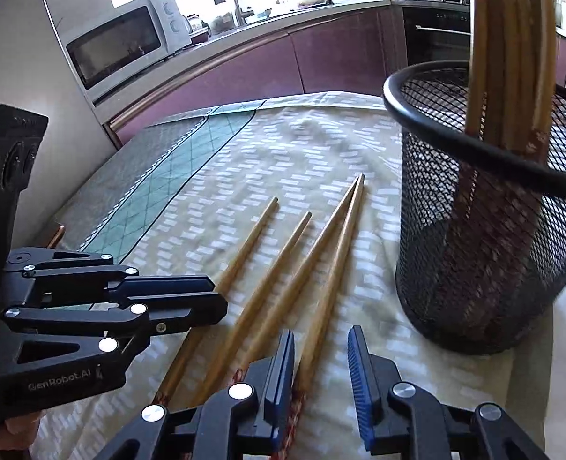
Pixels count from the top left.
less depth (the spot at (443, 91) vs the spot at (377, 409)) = spot at (377, 409)
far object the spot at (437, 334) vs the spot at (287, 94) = spot at (287, 94)
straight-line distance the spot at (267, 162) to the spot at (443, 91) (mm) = 169
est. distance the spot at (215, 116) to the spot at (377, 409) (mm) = 380
